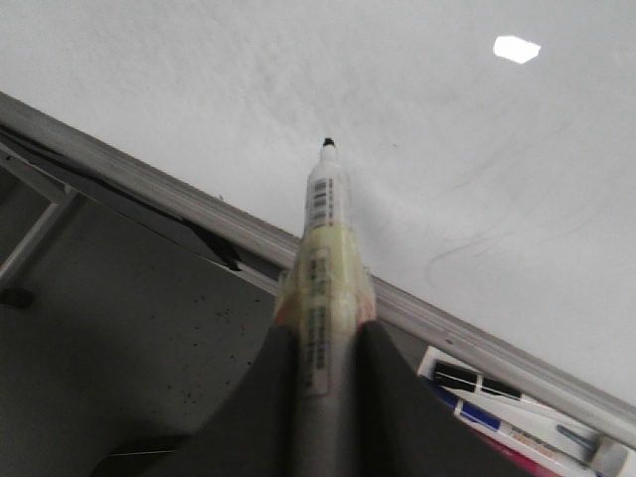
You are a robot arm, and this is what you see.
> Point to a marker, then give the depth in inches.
(326, 238), 5 inches
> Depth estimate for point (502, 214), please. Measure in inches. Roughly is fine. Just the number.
8
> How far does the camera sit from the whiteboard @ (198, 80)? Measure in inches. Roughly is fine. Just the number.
10
